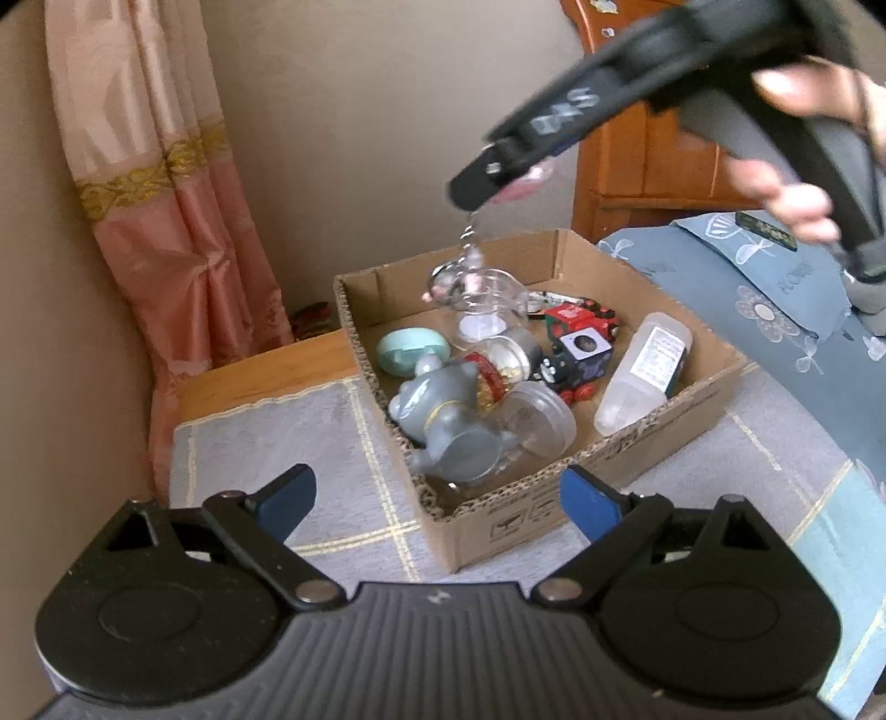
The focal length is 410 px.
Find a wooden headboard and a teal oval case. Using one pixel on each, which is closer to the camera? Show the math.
Wooden headboard: pixel (664, 165), depth ≈ 70.0 cm
Teal oval case: pixel (412, 345), depth ≈ 31.6 cm
Comparison: 31.6 < 70.0
Answer: teal oval case
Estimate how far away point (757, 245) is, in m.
0.608
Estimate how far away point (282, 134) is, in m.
0.640
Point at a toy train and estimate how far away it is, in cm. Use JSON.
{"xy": [576, 354], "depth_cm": 26.1}
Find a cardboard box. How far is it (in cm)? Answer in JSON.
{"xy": [503, 524], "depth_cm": 19.8}
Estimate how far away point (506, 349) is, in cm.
28.7
